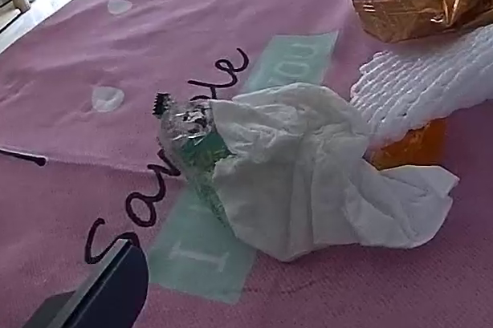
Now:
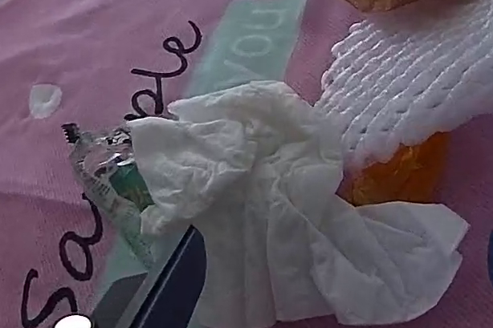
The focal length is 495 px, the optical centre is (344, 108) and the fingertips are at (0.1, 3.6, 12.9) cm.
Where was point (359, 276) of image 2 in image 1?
[378, 213]
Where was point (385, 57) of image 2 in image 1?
[401, 70]
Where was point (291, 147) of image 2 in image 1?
[331, 126]
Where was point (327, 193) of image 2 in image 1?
[357, 156]
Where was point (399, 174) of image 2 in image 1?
[408, 151]
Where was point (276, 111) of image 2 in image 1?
[321, 101]
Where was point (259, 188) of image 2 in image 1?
[308, 148]
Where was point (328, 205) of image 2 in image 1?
[357, 164]
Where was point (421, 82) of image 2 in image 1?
[426, 81]
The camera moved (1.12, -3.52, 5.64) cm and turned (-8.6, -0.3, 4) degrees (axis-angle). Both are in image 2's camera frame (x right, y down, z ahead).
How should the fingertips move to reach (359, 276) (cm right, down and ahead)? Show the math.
In image 1: (378, 213)
Lens distortion: small
With the camera's turn undone = (378, 213) rotated by (8.6, 0.3, -4) degrees = (384, 135)
Parallax in y = 135 − 276 = -141 px
Pixels from centre = 135 − 108 = 27 px
Depth = (focal length × move down − pixels from centre × move ahead) / parallax = (495 × (-3.52) − 27 × 5.64) / (-141) = (-1742.4 − 152.28) / (-141) = -1894.68 / (-141) = 13.4 cm
Right of the camera ≈ 0.4 cm
Down from the camera ≈ 4.8 cm
From the fingertips = (right, down, depth) − fingertips = (0.4, 4.8, 13.4) − (0.1, 3.6, 12.9) = (0.3, 1.2, 0.5) cm
Between the fingers? maybe
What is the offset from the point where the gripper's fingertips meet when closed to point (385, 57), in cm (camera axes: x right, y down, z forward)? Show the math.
In image 1: (401, 70)
Lens distortion: small
With the camera's turn undone = (401, 70) rotated by (8.6, 0.3, -4) degrees = (400, -10)
Parallax in y = -10 − 57 = -67 px
Pixels from centre = -10 − 108 = -118 px
Depth = (focal length × move down − pixels from centre × move ahead) / parallax = (495 × (-3.52) − (-118) × 5.64) / (-67) = (-1742.4 − (-665.52)) / (-67) = -1076.88 / (-67) = 16.1 cm
Right of the camera = (x − centre x) × depth / focal length = (385 − 344) × 16.1 / 495 = 1.3 cm
Down from the camera = (y − centre y) × depth / focal length = (57 − 108) × 16.1 / 495 = -1.7 cm
From the fingertips = (right, down, depth) − fingertips = (1.3, -1.7, 16.1) − (0.1, 3.6, 12.9) = (1.2, -5.3, 3.2) cm
Between the fingers? no
